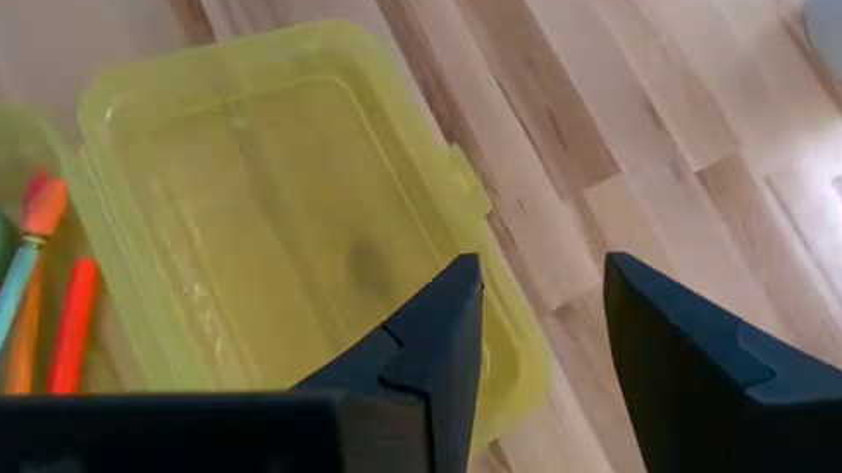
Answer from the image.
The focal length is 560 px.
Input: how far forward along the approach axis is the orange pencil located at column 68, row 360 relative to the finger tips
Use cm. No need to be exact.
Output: 9 cm
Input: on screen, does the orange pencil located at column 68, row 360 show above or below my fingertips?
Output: below
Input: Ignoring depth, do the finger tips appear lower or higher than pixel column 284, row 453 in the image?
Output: higher
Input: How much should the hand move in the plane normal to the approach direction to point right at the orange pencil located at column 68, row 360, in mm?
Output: left: 185 mm, then down: 90 mm
